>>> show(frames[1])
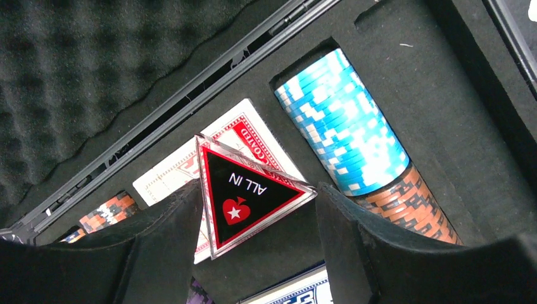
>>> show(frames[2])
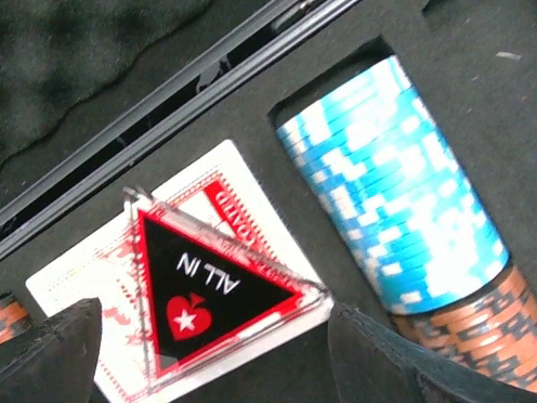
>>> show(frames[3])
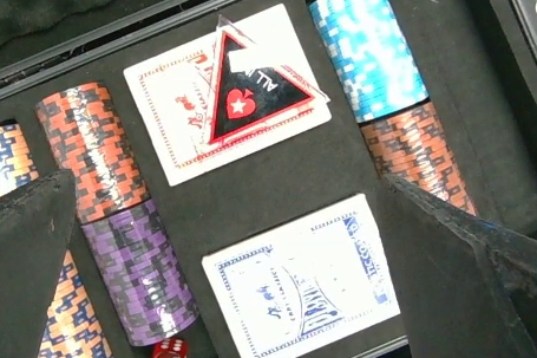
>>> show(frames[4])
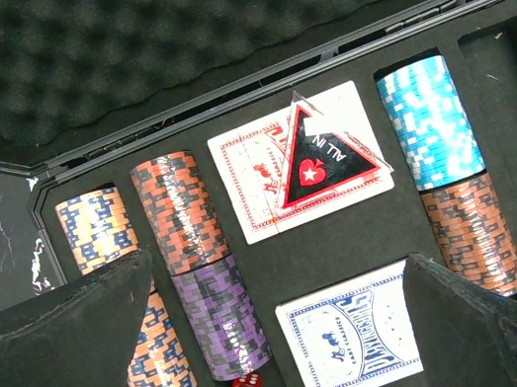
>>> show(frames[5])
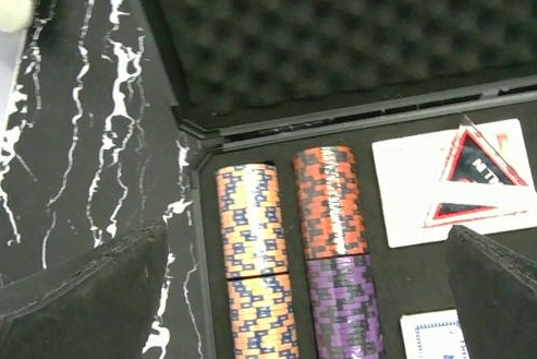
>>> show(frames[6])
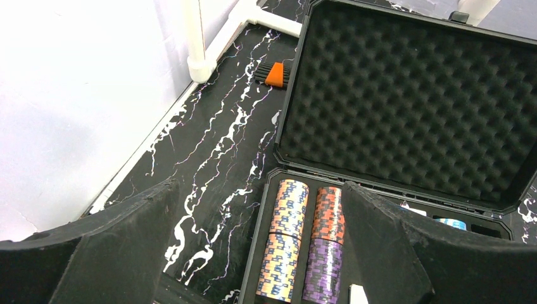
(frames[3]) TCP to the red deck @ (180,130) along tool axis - 83 millimetres
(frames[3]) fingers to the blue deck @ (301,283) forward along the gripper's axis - 22 millimetres
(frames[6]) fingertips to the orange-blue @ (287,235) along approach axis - 48 millimetres
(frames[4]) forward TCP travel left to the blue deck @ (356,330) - 24 millimetres
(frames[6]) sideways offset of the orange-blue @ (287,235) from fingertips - 30 millimetres to the right
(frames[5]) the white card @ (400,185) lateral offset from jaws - 56 millimetres to the right
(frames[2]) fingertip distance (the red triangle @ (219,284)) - 9 millimetres
